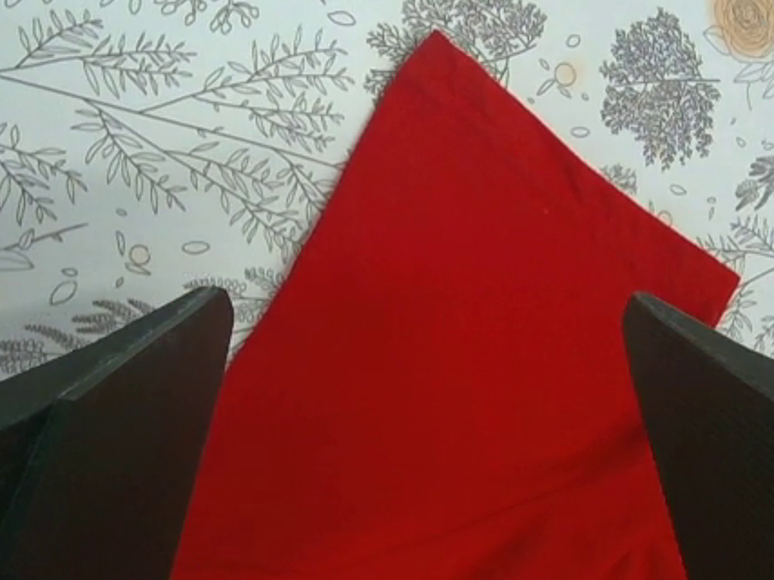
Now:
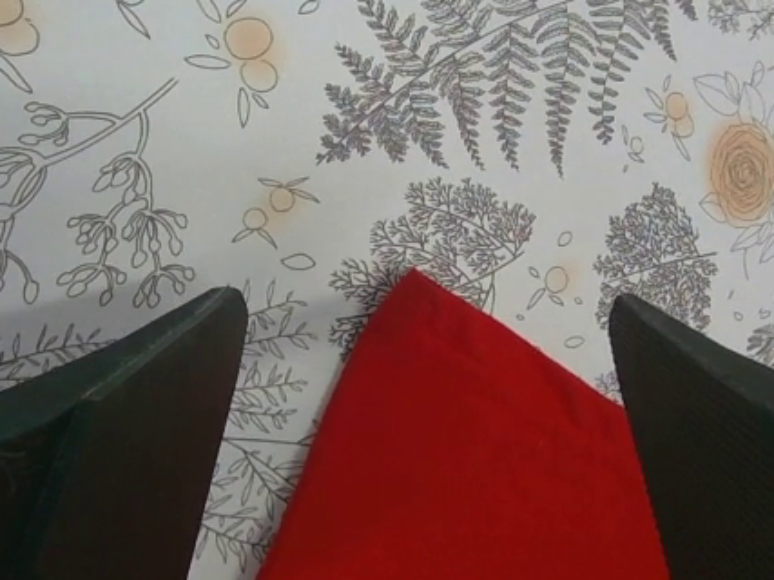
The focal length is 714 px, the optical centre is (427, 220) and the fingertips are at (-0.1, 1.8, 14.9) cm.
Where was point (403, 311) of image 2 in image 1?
[428, 73]
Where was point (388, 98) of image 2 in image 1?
out of view
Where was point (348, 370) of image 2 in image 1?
[379, 115]
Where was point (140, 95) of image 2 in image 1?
out of view
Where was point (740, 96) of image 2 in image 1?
out of view
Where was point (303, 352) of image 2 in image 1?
[342, 92]
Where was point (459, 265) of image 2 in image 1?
[478, 46]
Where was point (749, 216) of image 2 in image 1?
[753, 53]
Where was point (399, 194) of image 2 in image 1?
out of view
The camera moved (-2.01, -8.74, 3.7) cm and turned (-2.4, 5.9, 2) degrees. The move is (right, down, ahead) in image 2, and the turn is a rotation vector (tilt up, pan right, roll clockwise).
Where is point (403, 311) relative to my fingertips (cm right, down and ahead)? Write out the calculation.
Match in image 1: (428, 73)
Lens distortion: small
Corrected for the turn = (428, 73) rotated by (2.4, -5.9, -2) degrees = (348, 42)
Shift in y = 42 − 311 = -269 px
Pixels from centre = 42 − 220 = -178 px
Depth = (focal length × move down − pixels from centre × move ahead) ÷ shift = (714 × (-8.74) − (-178) × 3.7) ÷ (-269) = (-6240.36 − (-658.6)) ÷ (-269) = -5581.76 ÷ (-269) = 20.8 cm
Right of the camera = (x − centre x) × depth ÷ focal length = (403 − 427) × 20.8 ÷ 714 = -0.7 cm
Down from the camera = (y − centre y) × depth ÷ focal length = (311 − 220) × 20.8 ÷ 714 = 2.7 cm
From the fingertips = (right, down, depth) − fingertips = (-0.7, 2.7, 20.8) − (-0.1, 1.8, 14.9) = (-0.6, 0.9, 5.9) cm
Would the fingertips close on that exact spot? no
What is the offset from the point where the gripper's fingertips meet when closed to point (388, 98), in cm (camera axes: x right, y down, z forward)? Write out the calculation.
Match in image 1: out of view, so can't triangulate
Depth by eye ≈ 20.6 cm
Right of the camera = (x − centre x) × depth ÷ focal length = (388 − 427) × 20.6 ÷ 714 = -1.1 cm
Down from the camera = (y − centre y) × depth ÷ focal length = (98 − 220) × 20.6 ÷ 714 = -3.5 cm
From the fingertips = (right, down, depth) − fingertips = (-1.1, -3.5, 20.6) − (-0.1, 1.8, 14.9) = (-1.0, -5.3, 5.7) cm
Would the fingertips close on that exact spot? no
